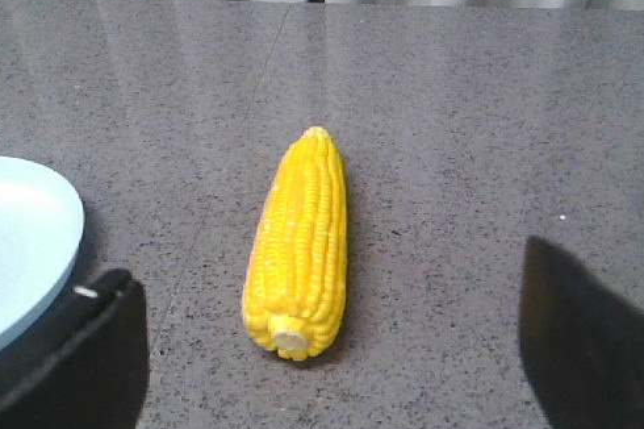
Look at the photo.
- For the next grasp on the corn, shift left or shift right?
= left
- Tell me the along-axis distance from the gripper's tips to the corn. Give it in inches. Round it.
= 6
